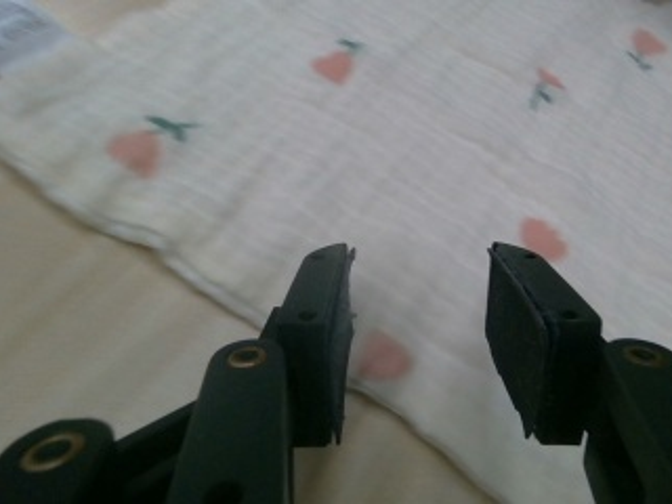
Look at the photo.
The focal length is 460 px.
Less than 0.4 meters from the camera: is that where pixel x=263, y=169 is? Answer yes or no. yes
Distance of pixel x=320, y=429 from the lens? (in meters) around 0.075 meters
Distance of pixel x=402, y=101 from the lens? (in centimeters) around 17.7 centimeters
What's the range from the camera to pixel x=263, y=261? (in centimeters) around 13.8 centimeters
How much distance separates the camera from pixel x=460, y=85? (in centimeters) around 18.7 centimeters
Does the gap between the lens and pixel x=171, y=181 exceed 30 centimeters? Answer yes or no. no
